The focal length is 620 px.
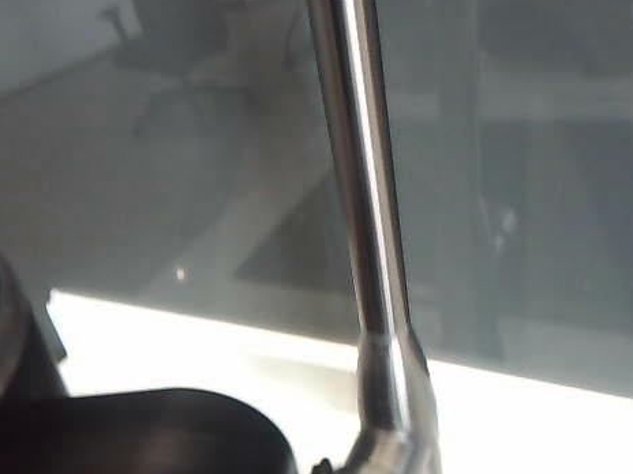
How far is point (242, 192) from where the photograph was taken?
382mm

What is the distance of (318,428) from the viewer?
42.0 centimetres

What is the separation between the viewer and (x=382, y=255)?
275 millimetres

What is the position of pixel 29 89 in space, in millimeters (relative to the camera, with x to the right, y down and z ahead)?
(-183, -95, 413)

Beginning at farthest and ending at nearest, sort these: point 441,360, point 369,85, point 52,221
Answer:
point 52,221 → point 441,360 → point 369,85

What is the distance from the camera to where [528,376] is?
0.37 meters

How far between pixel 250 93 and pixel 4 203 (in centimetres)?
25.5

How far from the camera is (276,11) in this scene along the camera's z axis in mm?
308

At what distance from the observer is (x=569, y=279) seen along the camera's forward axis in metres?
0.32

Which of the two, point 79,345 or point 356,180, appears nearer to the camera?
point 356,180

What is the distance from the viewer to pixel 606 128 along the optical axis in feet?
0.89

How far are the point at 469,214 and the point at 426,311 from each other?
77 millimetres

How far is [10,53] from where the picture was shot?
402 millimetres

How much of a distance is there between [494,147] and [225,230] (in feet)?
0.60

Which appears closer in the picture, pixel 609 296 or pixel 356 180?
pixel 356 180

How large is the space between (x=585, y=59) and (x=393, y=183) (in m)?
0.10

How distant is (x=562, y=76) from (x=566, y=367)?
0.17 meters

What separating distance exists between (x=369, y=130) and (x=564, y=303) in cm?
15.9

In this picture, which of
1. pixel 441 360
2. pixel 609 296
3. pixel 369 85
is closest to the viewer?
pixel 369 85

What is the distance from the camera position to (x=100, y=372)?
0.51 metres

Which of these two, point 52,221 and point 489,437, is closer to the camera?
point 489,437

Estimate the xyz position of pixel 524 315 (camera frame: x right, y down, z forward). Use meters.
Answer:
(0.117, 0.044, 0.342)

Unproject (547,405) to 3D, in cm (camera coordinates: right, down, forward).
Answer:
(13.4, 9.8, 35.3)
